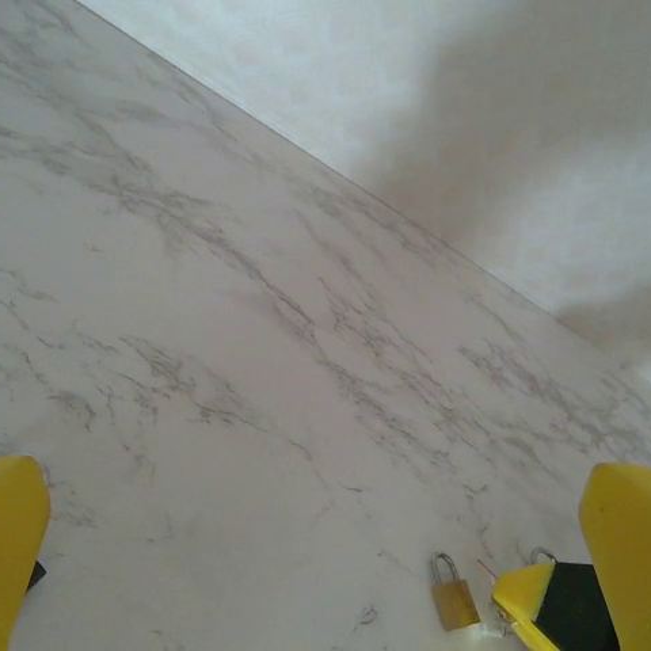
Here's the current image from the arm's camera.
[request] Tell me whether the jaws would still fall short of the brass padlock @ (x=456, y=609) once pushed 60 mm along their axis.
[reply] yes
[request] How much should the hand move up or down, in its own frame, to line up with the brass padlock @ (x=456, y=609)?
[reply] 221 mm down
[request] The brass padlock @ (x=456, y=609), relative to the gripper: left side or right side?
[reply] right
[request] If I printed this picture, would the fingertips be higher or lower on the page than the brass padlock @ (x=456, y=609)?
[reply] higher
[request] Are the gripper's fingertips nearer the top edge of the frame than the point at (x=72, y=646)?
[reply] yes
